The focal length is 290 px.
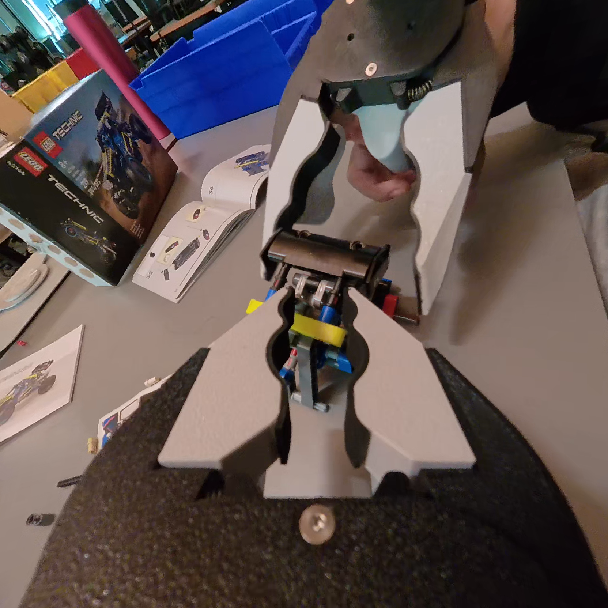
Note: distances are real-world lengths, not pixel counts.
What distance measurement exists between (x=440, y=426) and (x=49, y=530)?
28.0cm

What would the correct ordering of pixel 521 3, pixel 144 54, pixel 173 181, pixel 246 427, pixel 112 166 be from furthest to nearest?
pixel 144 54
pixel 173 181
pixel 112 166
pixel 521 3
pixel 246 427

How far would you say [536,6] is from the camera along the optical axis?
0.180 m

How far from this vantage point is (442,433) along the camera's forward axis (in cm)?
6.6

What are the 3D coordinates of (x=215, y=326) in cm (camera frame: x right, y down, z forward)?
(-7.7, 2.1, 26.0)

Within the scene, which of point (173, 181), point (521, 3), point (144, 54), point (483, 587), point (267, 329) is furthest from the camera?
point (144, 54)

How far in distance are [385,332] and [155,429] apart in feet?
0.242

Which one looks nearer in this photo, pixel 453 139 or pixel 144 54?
pixel 453 139

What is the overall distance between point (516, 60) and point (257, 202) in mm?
253

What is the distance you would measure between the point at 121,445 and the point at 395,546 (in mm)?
60

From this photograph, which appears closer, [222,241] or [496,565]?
[496,565]

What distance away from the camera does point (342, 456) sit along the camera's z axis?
0.514ft

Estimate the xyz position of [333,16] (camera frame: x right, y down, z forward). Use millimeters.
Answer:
(16, -148, 161)

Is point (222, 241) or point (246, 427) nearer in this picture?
point (246, 427)

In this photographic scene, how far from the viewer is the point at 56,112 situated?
1.121 ft

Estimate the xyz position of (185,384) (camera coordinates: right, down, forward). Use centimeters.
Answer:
(-3.3, 2.3, 8.3)

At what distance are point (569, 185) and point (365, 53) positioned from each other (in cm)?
16.6

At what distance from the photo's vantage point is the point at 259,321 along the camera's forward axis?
0.109m

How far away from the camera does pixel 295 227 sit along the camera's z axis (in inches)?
11.59

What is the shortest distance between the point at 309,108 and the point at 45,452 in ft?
1.078

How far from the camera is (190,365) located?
9.0 centimetres

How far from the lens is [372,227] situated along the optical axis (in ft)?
0.837

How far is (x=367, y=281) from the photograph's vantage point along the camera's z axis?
14.1 centimetres
